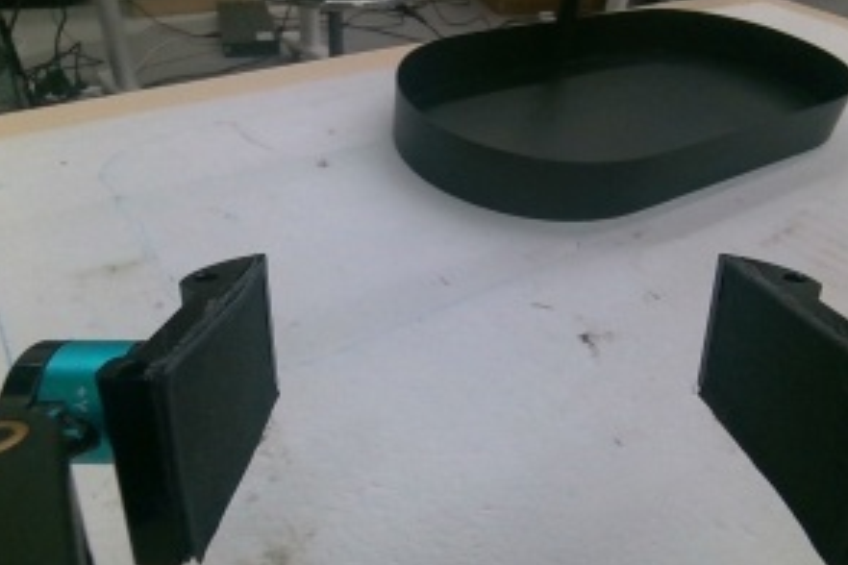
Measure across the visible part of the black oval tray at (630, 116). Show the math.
Real span: about 25.2 cm
Edge pixels: (397, 88), (826, 140)
Span in pixels = sqrt((826 - 397)^2 + (140 - 88)^2) = 432 px
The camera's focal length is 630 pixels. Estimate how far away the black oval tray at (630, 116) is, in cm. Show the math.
Distance = focal length * real span / span in pixels = 630 * 25.2 / 432 = 36.8 cm
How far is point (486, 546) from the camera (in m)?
0.159
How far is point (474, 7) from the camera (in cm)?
254.8
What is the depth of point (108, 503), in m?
0.162
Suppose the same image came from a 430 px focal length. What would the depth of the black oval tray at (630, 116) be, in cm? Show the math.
Distance = focal length * real span / span in pixels = 430 * 25.2 / 432 = 25.1 cm
